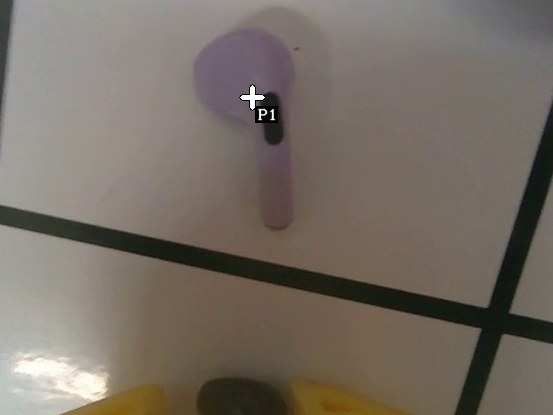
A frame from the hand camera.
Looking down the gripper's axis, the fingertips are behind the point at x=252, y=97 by 1 centimeter.
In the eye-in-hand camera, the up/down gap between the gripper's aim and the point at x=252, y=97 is 6 centimeters up.
